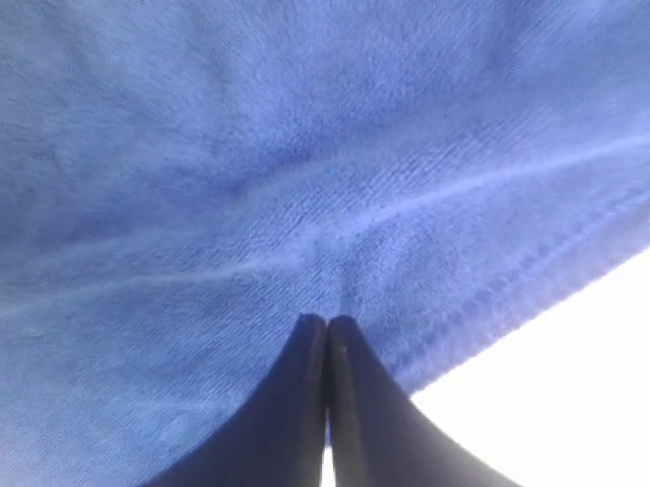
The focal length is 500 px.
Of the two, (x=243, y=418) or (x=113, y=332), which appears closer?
(x=243, y=418)

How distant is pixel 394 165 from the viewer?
128mm

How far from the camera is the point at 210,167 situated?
142 mm

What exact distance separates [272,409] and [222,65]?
0.086 meters

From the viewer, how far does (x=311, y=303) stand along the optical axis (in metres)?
0.149

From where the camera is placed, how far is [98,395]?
17.8 centimetres

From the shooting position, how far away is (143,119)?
0.458 ft

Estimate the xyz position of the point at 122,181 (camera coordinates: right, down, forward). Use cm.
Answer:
(-6.0, -1.2, 14.9)

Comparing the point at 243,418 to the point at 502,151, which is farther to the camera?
the point at 502,151

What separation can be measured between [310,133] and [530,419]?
10.4 centimetres

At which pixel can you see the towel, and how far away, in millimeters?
(253,152), 137 millimeters

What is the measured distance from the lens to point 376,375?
0.291 ft

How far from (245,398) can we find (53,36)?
0.393 feet

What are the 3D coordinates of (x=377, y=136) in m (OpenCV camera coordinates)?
(0.014, -0.022, 0.130)

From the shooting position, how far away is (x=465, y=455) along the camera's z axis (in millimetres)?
66

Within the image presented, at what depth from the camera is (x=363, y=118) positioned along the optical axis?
12.9 centimetres

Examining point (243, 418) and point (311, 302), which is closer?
point (243, 418)

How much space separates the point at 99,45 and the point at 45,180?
0.046 meters
